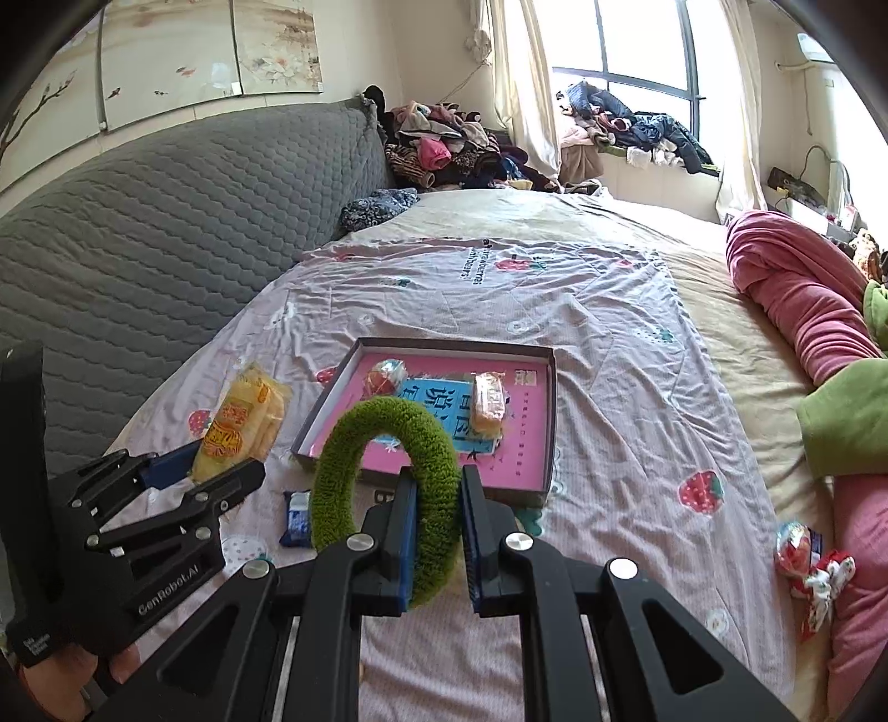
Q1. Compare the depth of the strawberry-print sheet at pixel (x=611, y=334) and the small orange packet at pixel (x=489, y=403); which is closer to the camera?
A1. That would be the small orange packet.

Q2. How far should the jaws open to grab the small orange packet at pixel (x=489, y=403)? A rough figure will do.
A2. Around 0.04 meters across.

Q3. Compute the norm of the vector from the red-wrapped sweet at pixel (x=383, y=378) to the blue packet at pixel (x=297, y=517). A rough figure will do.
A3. roughly 0.20 meters

